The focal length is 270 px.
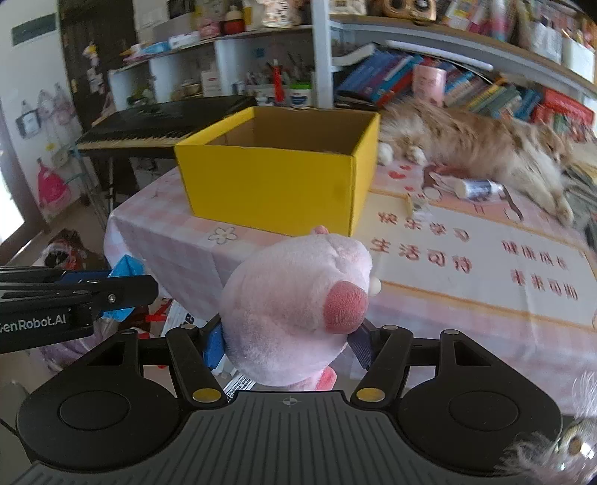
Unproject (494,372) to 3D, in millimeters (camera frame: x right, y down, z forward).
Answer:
(54, 33, 53)

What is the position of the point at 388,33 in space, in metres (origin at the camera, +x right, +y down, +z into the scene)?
(0.321, -0.685, 0.651)

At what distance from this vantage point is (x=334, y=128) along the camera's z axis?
0.43 m

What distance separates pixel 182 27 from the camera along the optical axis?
0.91 m

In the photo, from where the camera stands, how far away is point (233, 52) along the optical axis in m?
0.85

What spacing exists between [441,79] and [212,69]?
845 mm

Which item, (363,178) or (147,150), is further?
(147,150)

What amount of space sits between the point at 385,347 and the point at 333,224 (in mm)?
241

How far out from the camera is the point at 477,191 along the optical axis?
1.263 feet

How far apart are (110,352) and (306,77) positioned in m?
1.00

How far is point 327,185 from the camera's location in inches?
11.14

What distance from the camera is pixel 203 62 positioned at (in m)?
1.07

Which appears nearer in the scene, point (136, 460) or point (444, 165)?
point (136, 460)

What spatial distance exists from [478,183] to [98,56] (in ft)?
7.36

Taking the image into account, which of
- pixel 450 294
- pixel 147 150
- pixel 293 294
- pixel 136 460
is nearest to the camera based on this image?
pixel 136 460

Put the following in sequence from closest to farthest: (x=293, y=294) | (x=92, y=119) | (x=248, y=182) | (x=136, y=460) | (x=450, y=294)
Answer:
(x=136, y=460) < (x=293, y=294) < (x=450, y=294) < (x=248, y=182) < (x=92, y=119)

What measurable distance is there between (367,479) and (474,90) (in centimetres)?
87.2

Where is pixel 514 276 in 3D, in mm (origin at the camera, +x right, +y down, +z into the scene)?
(290, 36, 268)

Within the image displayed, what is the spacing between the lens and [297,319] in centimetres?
10.0

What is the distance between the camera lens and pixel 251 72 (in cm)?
88.9

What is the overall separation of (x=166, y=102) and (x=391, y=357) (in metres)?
1.36

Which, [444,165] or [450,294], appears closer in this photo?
[450,294]

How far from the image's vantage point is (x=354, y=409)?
5.0cm
